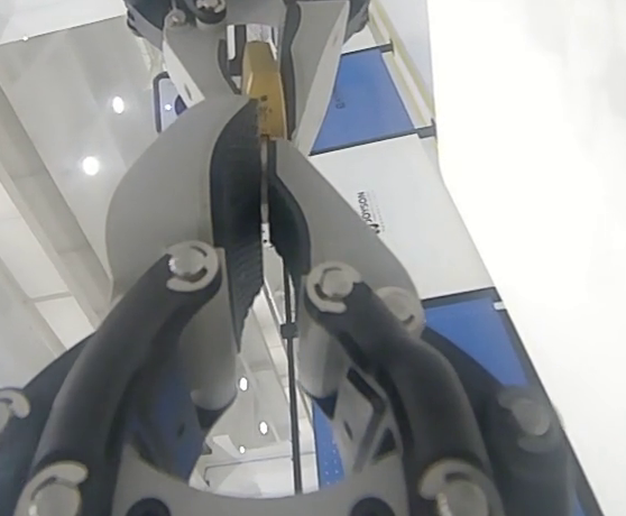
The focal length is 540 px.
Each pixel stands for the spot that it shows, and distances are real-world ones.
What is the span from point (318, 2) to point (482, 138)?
0.46 m

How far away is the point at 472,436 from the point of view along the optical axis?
73 millimetres

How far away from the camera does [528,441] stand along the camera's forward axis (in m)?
0.08

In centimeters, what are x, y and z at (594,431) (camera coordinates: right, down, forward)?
(22.4, 13.6, 46.7)

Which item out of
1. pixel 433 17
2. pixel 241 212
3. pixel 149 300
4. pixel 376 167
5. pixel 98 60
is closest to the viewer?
pixel 149 300

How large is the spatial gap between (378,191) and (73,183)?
9.895ft

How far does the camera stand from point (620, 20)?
27.2 centimetres

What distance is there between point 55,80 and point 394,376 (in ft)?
16.82

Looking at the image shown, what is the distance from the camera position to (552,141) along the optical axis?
402 mm

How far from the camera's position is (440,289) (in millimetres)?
2846

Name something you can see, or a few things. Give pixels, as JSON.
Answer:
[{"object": "brass lock", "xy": [264, 94]}]

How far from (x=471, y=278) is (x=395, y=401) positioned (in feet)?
9.54

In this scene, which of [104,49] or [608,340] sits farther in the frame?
[104,49]

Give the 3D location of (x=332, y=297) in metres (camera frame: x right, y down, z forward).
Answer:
(0.003, 0.006, 0.092)

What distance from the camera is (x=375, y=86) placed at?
430.9 centimetres

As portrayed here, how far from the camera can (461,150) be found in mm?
677

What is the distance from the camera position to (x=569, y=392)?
1.651 feet

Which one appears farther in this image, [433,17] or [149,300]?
[433,17]
